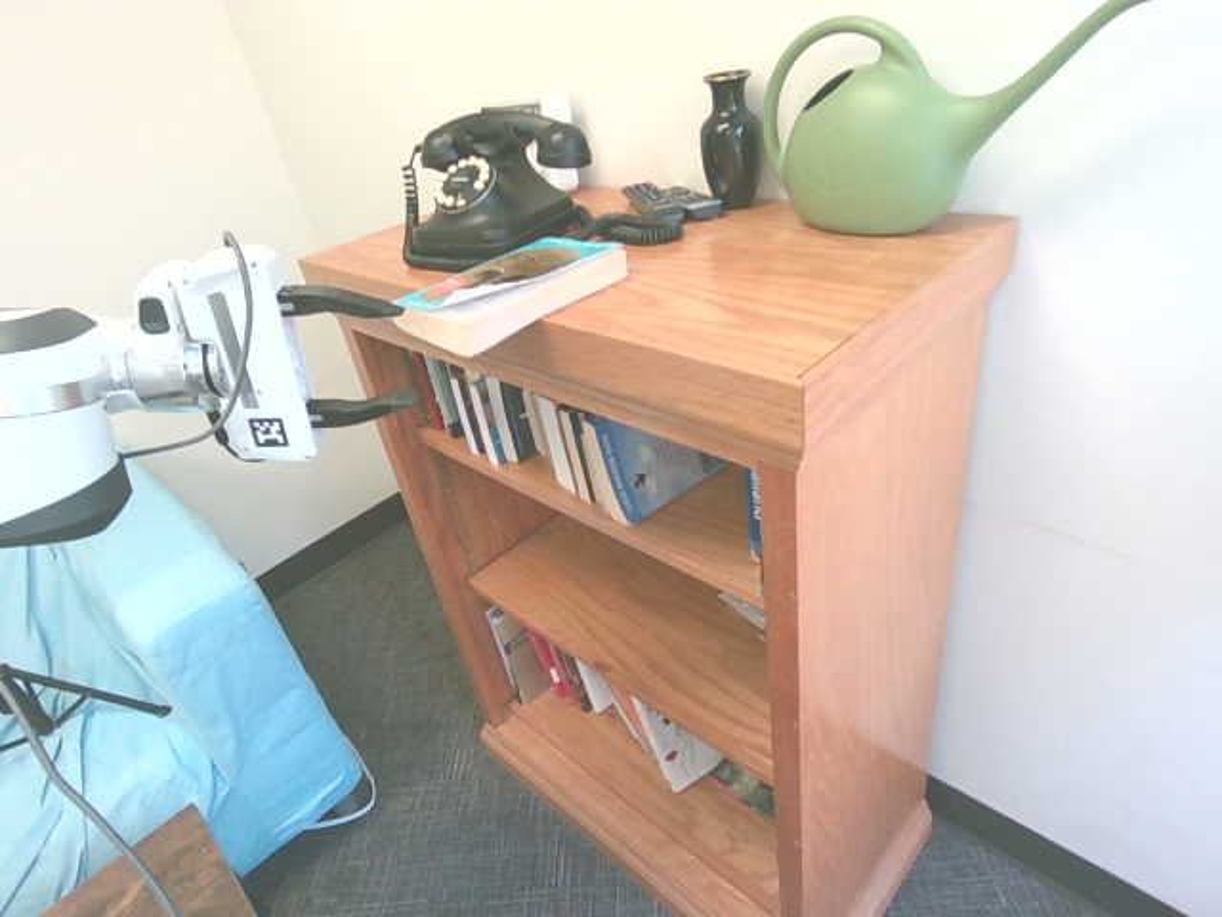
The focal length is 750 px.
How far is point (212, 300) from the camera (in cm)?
62.4
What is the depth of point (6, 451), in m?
0.551
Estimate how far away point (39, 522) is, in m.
0.567
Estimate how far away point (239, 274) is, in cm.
60.9
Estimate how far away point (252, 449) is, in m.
0.703
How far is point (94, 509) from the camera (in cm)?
58.9
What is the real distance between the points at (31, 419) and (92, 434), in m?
0.041
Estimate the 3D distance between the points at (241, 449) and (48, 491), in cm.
16.1
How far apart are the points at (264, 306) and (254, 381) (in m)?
0.074
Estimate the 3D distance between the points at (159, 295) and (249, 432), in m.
0.144
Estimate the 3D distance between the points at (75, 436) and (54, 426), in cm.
1.6
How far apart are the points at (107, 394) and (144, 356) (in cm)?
4.2
